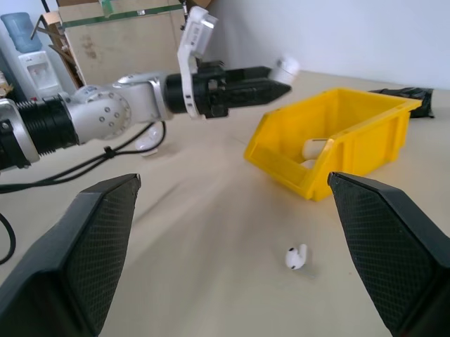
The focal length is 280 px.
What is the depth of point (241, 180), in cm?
37.5
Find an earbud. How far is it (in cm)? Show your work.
Position in the image: (296, 256)
Opposite edges: (285, 256), (306, 256)
Apparent span = 306 − 285 = 21 px
Physical span ≈ 1.7 cm
Depth = focal length × physical span ÷ apparent span = 280 × 1.7 ÷ 21 = 22.7 cm
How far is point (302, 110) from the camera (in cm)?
37.9
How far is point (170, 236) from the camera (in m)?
0.300
